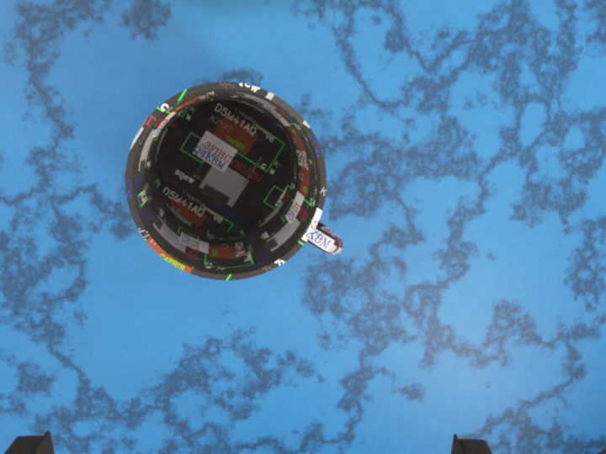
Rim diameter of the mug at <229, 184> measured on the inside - 3.5 in
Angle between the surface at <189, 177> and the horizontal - 0 deg
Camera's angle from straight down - 15 deg
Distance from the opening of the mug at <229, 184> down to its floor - 3.7 in
